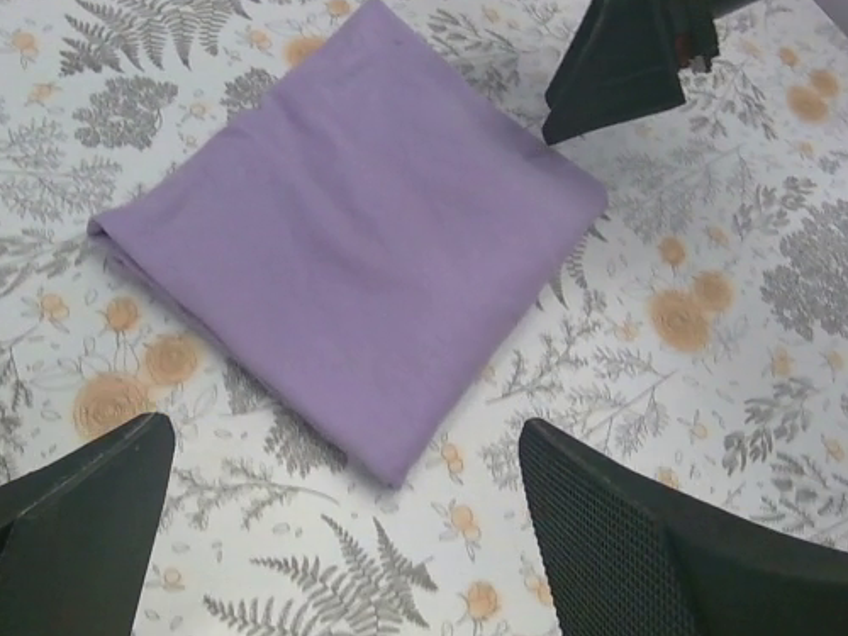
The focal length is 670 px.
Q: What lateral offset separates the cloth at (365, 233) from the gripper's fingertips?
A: It comes to 0.4 inches to the right.
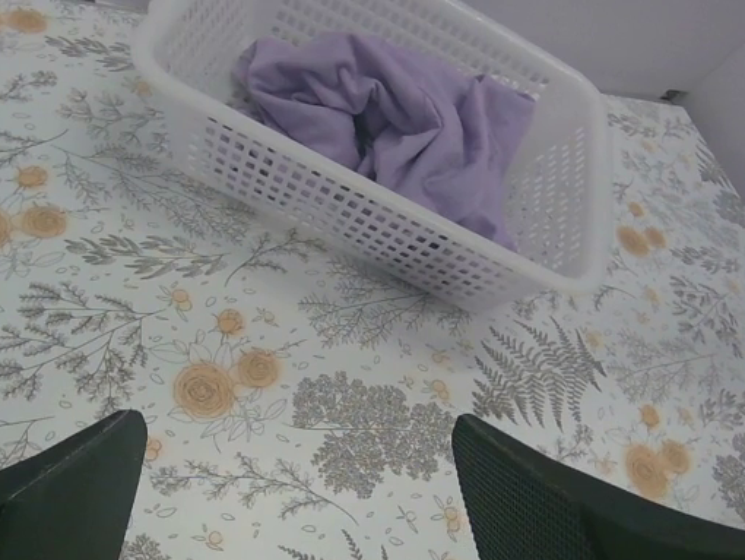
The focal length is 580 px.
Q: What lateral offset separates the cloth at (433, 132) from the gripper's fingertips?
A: It comes to 3.8 inches to the right.
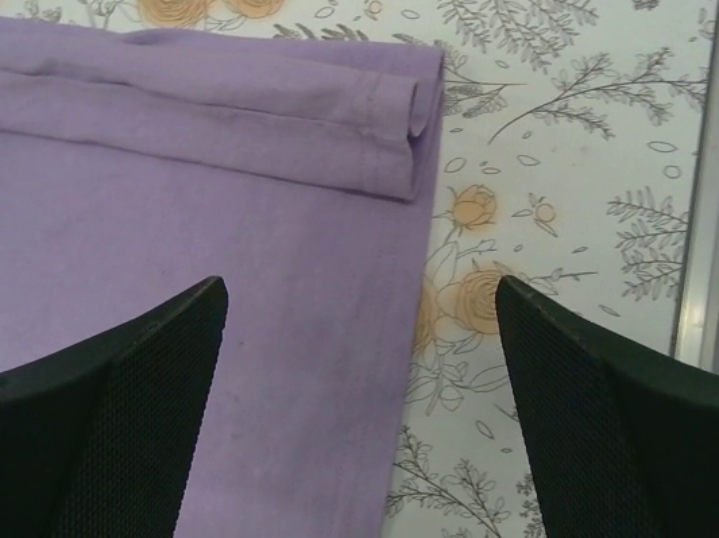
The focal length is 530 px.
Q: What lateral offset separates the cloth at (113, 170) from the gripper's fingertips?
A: It comes to 4.4 inches to the left.
